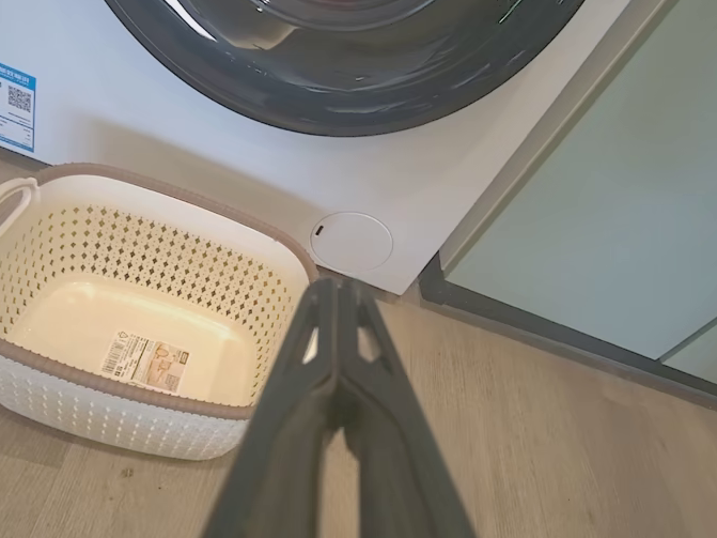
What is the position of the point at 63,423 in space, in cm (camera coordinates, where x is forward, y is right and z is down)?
(46.5, -26.1, 13.6)

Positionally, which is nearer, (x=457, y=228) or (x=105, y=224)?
(x=105, y=224)

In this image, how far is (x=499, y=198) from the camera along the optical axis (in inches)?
26.29

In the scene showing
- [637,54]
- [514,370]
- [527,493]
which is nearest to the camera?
[637,54]

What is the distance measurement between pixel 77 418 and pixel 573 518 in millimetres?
611

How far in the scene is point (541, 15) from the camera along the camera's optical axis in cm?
45.7

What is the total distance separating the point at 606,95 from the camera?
21.83 inches

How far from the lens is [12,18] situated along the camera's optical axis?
53.3 centimetres

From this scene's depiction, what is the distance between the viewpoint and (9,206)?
46.2 centimetres

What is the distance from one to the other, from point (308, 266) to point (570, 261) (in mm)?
388

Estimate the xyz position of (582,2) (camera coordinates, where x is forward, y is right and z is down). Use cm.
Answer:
(44.6, 19.9, -23.6)

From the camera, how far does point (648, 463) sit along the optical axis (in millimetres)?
841

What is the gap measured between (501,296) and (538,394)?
0.170 metres

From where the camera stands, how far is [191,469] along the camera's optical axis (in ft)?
1.741

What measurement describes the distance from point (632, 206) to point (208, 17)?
549mm

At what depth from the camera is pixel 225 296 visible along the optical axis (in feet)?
2.090

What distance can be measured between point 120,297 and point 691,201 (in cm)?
71.1

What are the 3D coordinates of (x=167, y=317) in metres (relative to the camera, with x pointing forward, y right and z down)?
(0.627, -0.229, 0.057)

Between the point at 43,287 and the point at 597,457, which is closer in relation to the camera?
the point at 43,287

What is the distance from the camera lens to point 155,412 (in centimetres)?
41.8

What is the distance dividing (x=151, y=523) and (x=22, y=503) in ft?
0.359

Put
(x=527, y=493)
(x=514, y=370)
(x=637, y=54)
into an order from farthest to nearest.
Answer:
(x=514, y=370)
(x=527, y=493)
(x=637, y=54)

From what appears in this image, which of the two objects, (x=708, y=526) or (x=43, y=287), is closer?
(x=43, y=287)
